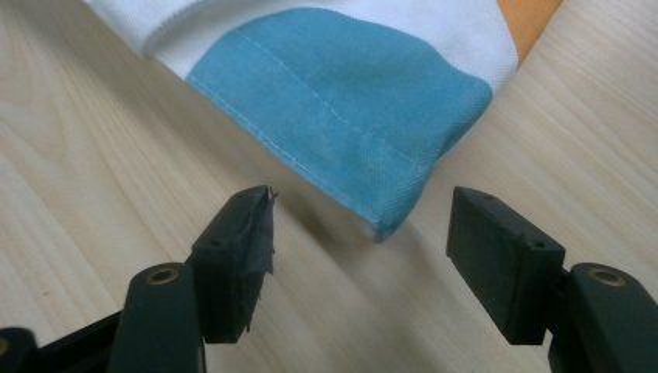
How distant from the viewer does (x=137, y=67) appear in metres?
0.165

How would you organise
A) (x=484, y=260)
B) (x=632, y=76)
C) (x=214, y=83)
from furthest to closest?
(x=632, y=76) > (x=214, y=83) > (x=484, y=260)

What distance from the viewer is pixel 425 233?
151mm

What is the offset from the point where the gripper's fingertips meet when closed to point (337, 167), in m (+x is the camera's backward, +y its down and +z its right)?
(-0.001, -0.013, -0.006)

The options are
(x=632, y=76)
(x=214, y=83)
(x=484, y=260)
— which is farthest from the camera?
(x=632, y=76)

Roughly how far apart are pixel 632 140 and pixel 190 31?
215 mm

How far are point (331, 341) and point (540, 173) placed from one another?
12.4 centimetres

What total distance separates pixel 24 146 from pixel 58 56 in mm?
48

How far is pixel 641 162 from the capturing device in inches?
6.48

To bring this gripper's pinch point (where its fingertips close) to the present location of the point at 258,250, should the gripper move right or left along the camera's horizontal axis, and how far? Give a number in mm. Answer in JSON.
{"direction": "left", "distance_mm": 27}

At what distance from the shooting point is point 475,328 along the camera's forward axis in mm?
139

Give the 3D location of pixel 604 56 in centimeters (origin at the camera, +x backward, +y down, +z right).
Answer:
(-18.8, -7.2, 15.5)

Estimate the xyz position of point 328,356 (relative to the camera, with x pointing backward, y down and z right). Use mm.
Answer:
(-133, 67, 0)

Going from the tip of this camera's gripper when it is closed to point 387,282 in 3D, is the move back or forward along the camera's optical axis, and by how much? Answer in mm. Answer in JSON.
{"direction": "forward", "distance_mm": 31}

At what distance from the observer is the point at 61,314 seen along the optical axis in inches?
5.06

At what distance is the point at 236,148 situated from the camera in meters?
0.157

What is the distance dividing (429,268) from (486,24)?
118 millimetres

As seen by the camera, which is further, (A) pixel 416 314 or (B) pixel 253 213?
(A) pixel 416 314

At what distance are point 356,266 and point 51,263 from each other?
0.123m

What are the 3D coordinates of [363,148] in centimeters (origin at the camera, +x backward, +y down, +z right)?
(-12.6, -1.4, 1.3)

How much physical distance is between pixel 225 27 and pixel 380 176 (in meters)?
0.095

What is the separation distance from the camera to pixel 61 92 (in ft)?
0.515

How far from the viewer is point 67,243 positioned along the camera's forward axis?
0.449ft

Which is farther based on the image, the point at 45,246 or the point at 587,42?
the point at 587,42

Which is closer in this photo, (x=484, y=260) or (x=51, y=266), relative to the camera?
(x=484, y=260)

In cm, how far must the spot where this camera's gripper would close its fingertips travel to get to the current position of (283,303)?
5.5

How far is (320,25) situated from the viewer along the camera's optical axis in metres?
0.151
